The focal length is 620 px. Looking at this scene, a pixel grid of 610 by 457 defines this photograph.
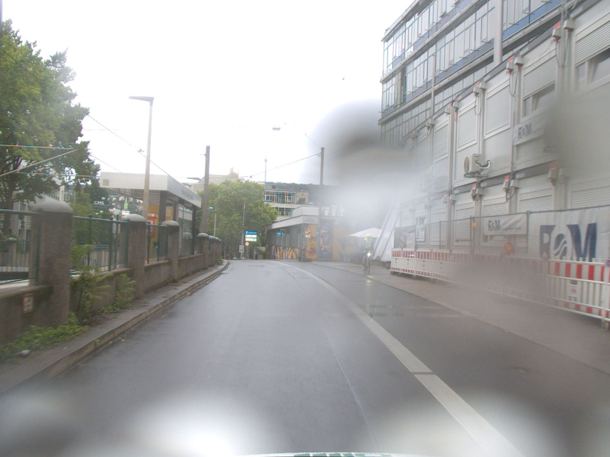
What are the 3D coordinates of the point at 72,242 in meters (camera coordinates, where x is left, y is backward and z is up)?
(3.00, -7.96, -0.17)

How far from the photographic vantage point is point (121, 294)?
10.8m

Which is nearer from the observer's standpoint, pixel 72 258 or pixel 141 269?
pixel 72 258

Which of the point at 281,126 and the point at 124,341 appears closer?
the point at 124,341

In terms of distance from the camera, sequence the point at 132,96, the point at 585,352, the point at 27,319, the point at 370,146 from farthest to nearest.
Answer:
1. the point at 370,146
2. the point at 132,96
3. the point at 585,352
4. the point at 27,319

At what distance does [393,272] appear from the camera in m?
25.5

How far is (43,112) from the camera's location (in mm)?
45603

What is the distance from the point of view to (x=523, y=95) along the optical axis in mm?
14534

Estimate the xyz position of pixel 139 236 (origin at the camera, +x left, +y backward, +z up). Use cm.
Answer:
(330, -1231, -15)

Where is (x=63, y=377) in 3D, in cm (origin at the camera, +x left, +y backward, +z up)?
(247, -634, -146)

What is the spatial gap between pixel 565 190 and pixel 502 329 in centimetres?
409

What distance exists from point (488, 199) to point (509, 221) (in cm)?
204

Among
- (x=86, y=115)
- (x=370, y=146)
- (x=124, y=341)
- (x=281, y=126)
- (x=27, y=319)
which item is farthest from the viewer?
(x=370, y=146)

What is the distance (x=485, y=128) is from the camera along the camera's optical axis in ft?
55.8

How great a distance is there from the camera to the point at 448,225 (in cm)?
2024

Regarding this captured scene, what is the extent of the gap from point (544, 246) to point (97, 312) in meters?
9.05

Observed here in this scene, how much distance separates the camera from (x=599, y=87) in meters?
11.2

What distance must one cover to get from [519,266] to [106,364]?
9765mm

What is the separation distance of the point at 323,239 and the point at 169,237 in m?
46.1

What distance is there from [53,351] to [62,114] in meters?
46.2

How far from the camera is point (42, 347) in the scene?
6892mm

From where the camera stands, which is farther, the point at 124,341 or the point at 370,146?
the point at 370,146

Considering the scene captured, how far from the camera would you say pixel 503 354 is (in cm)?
774
